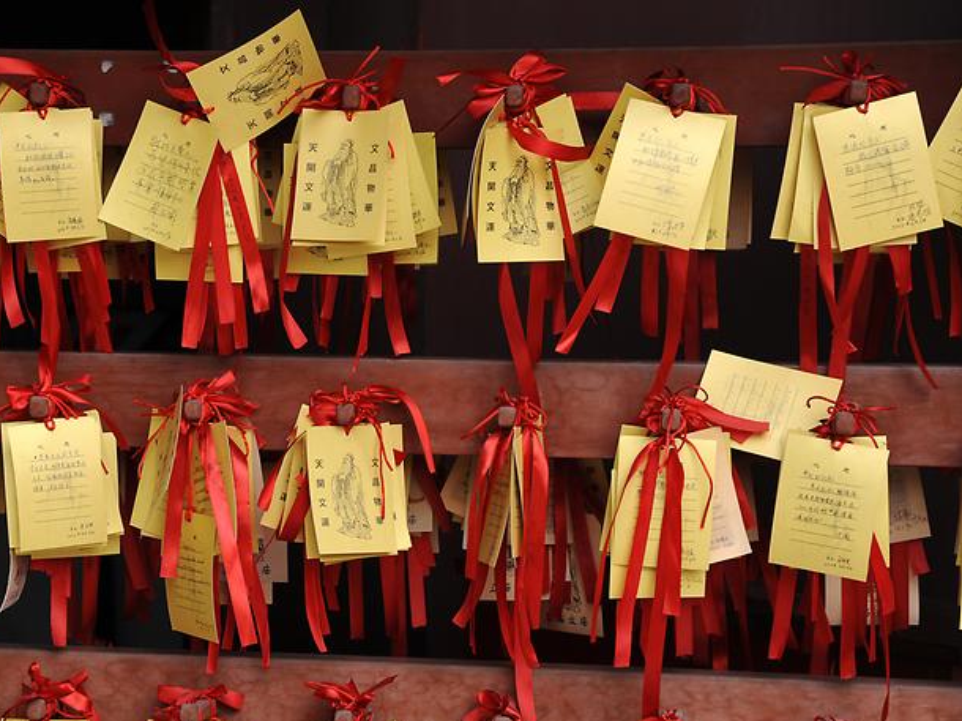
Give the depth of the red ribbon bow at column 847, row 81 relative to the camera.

1.61 m

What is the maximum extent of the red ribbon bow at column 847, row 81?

0.10 m

